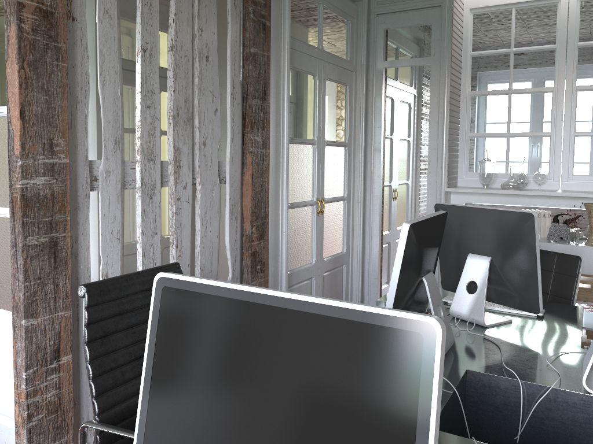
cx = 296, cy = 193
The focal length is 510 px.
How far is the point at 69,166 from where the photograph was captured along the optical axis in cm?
179

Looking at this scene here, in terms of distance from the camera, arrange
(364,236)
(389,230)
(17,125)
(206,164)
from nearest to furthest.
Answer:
(17,125), (206,164), (364,236), (389,230)

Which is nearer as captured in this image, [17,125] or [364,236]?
[17,125]

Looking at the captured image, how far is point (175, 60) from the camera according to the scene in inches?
89.7

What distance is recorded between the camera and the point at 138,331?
1684mm

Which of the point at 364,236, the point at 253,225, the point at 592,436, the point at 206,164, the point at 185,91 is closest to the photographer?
the point at 592,436

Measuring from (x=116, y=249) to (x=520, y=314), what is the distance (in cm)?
176

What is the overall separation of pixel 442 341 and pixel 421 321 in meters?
0.03

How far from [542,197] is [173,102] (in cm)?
274

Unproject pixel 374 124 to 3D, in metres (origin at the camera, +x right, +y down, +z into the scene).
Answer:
(0.62, -0.55, 4.08)

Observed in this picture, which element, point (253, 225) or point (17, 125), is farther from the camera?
point (253, 225)

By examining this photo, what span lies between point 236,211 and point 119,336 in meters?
1.19

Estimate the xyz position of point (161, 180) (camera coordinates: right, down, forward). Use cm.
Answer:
(-59, -6, 226)

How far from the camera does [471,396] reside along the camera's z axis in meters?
1.66

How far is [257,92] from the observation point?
9.09 feet

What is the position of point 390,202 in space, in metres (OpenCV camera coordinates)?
(0.89, 0.09, 4.83)

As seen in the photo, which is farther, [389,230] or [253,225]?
[389,230]

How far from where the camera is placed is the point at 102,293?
1579 millimetres

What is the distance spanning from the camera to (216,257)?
2.60 metres

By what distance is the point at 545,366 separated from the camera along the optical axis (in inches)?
66.7

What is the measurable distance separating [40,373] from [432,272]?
1402 millimetres

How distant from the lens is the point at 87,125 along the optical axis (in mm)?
1895

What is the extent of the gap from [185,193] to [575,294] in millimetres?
2055
